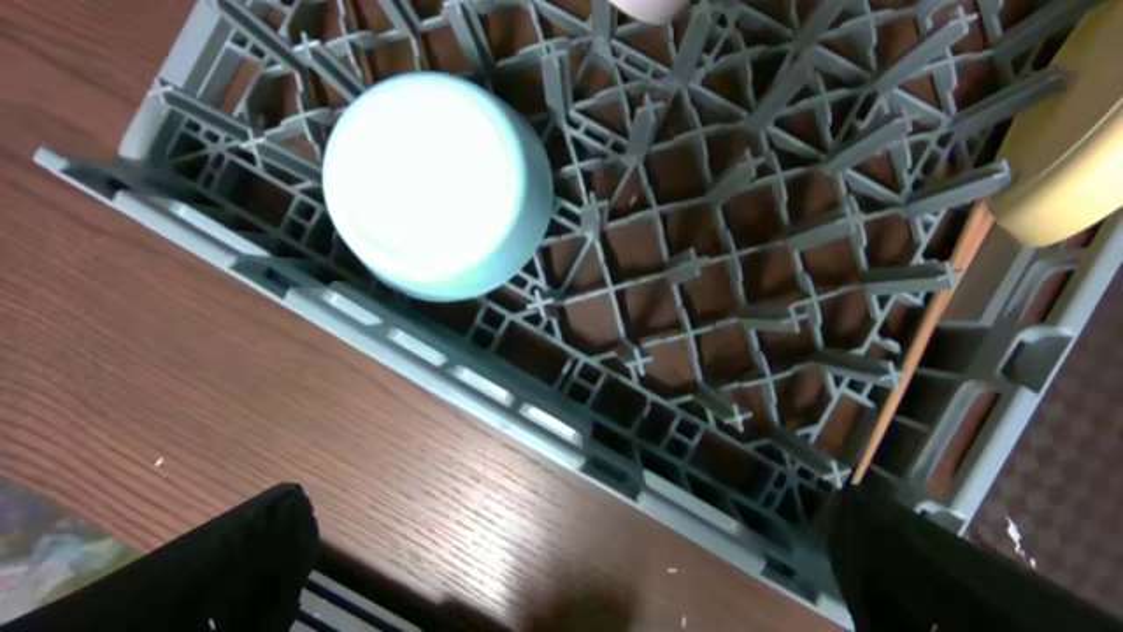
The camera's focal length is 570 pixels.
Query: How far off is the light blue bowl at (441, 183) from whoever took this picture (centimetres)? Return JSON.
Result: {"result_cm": 26.6}
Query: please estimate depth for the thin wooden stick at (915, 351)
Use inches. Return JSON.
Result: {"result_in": 13.1}
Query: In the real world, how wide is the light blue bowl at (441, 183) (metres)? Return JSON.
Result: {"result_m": 0.112}
